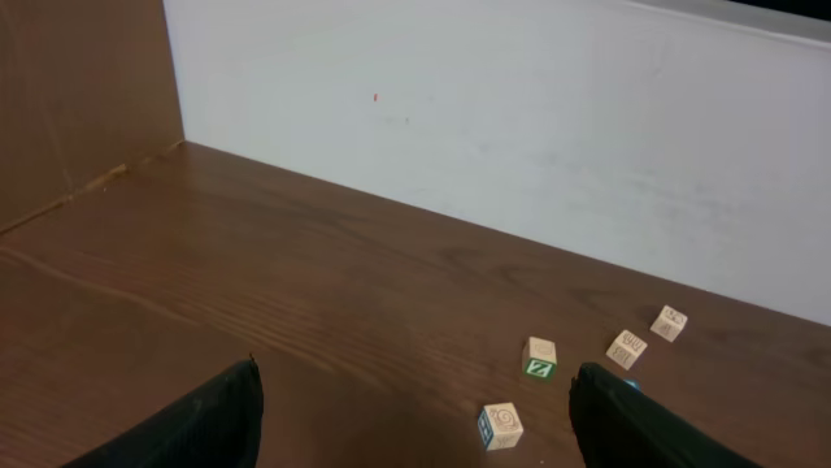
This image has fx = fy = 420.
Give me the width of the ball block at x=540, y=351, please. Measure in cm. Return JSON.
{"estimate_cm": 3.5}

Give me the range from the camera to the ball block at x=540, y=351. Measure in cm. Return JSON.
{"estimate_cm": 46.7}

